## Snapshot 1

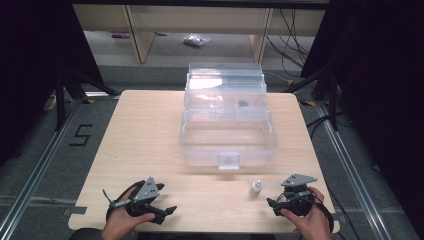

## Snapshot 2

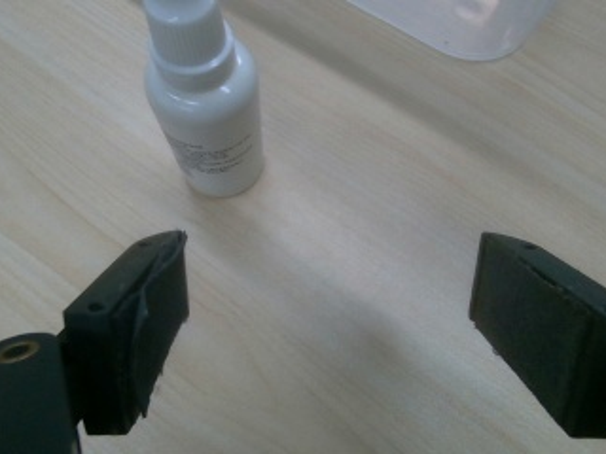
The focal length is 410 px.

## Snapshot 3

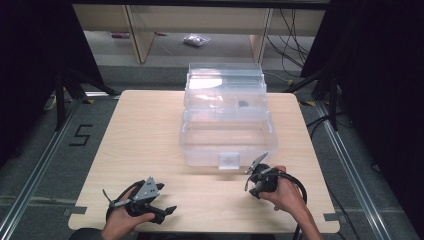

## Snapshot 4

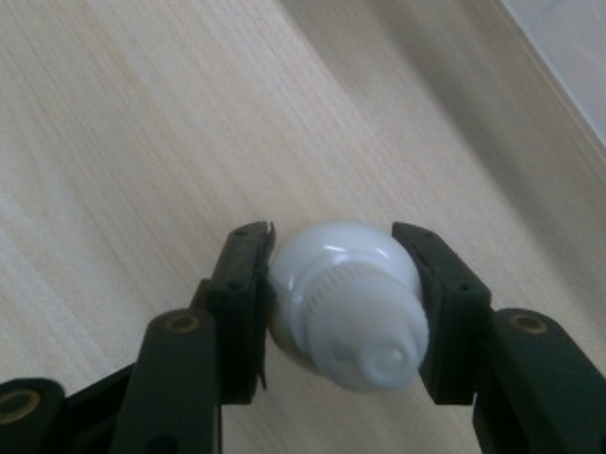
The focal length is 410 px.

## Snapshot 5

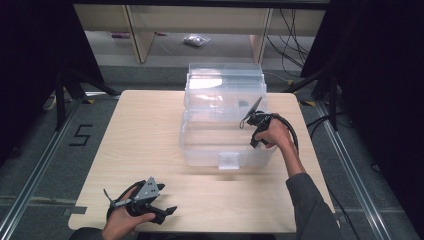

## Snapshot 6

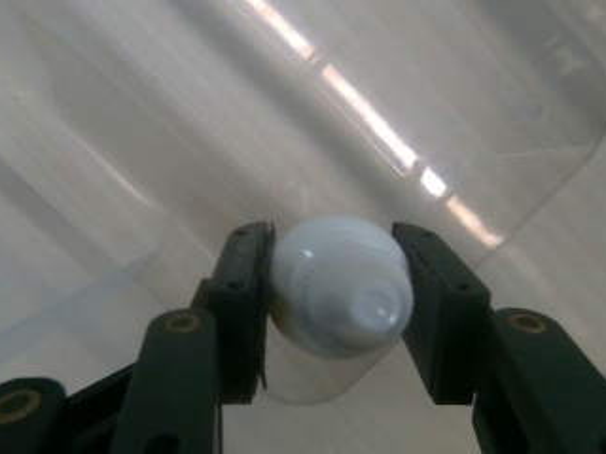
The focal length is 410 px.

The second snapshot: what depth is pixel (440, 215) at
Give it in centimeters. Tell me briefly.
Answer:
About 15.4 cm from the camera.
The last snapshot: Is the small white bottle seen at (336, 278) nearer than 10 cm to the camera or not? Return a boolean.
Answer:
true
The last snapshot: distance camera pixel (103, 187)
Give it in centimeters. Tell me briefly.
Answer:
Roughly 15.3 cm.
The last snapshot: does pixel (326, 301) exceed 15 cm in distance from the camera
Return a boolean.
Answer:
false
